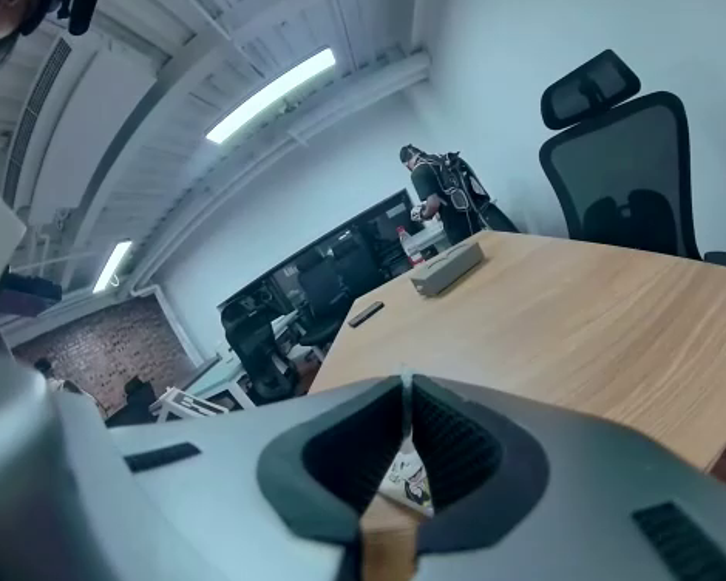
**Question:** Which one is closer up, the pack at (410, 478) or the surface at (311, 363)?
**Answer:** pack at (410, 478)

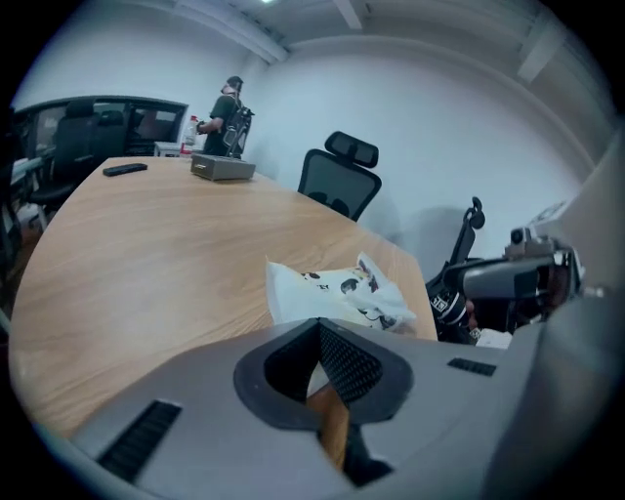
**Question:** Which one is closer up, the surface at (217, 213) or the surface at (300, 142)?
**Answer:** surface at (217, 213)

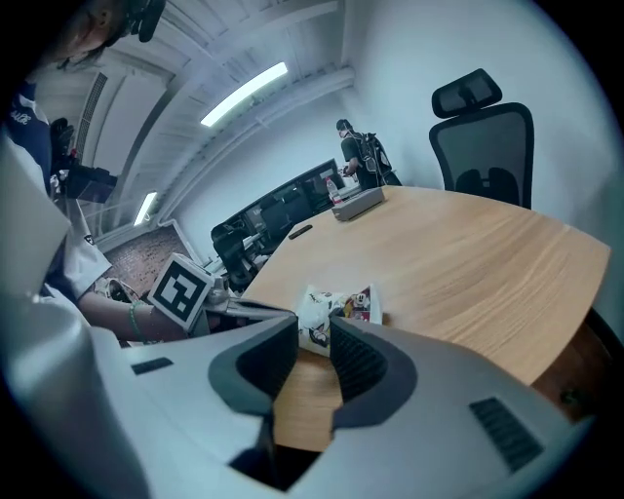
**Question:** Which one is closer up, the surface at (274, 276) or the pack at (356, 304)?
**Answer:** pack at (356, 304)

